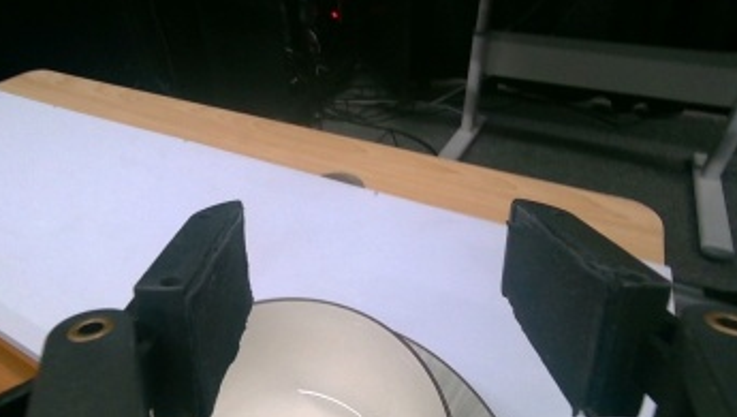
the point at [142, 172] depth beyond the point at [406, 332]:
12.8 centimetres
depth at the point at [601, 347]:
7.2 centimetres
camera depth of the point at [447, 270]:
30.1 centimetres
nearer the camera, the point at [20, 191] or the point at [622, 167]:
the point at [20, 191]
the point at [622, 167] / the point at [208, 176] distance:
160.1 centimetres
